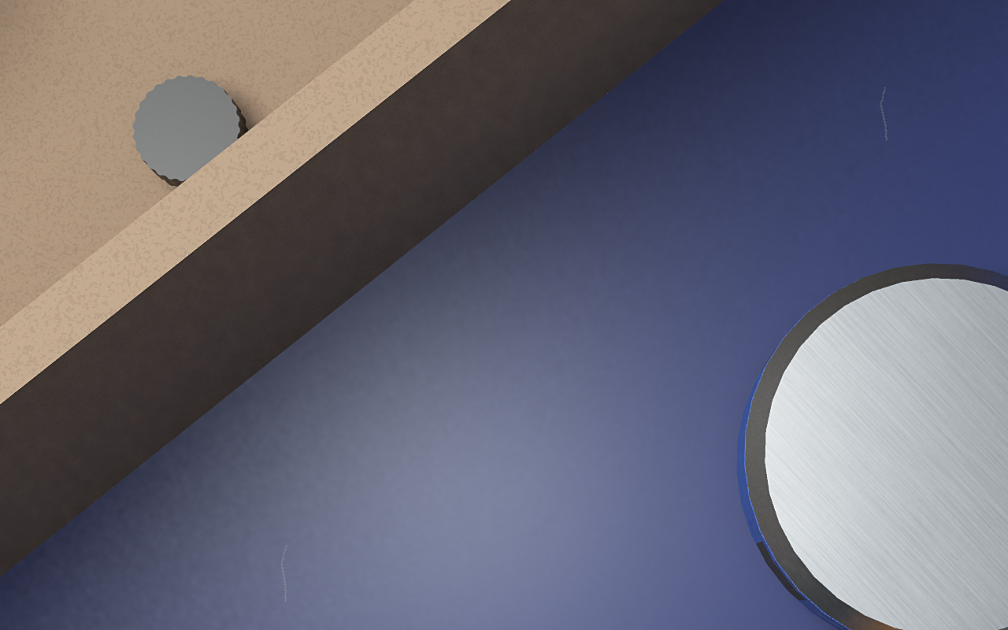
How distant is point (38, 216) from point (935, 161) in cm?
21.5

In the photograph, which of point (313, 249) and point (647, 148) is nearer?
point (313, 249)

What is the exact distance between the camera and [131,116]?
0.470 meters

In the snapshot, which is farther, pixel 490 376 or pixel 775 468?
pixel 490 376

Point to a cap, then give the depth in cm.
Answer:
(185, 127), 45.7 cm

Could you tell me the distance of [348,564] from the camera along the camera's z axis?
45.5 centimetres

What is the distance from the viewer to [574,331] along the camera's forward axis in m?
0.460

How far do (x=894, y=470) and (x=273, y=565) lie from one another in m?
0.146

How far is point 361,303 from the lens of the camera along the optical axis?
46.4cm

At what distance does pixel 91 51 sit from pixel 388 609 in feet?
0.502

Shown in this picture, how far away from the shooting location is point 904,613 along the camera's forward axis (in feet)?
1.355

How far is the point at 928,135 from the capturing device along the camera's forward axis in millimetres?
463

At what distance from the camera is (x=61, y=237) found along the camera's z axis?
467mm

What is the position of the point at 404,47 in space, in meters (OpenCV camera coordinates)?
(-0.018, -0.048, 0.348)

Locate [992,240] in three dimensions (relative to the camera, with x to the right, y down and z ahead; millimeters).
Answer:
(115, -18, 459)

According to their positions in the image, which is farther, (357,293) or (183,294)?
(357,293)

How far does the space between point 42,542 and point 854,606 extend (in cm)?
18.9

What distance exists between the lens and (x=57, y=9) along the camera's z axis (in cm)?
47.5
